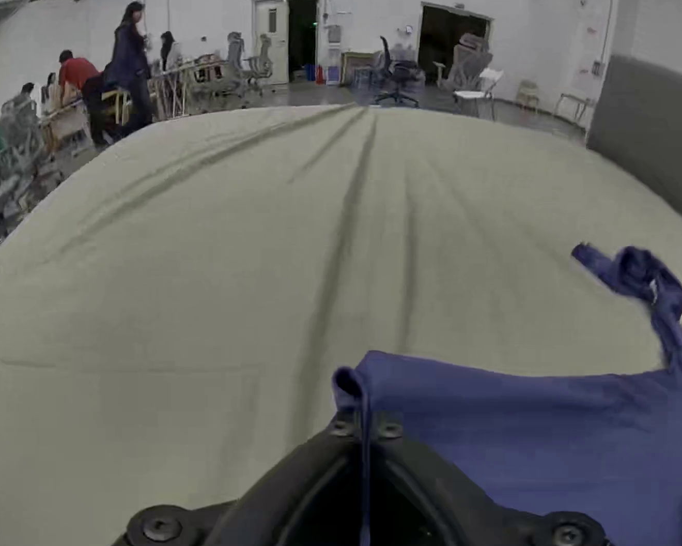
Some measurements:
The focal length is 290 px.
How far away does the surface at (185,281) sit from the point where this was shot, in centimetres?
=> Around 27.9cm
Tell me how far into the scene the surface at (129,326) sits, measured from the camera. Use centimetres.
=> Around 23.5cm
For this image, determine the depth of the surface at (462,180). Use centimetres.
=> Around 46.5cm
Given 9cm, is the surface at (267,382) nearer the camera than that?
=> Nope
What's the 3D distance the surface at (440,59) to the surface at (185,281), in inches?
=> Around 280.4in
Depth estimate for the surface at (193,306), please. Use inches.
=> Around 10.0in
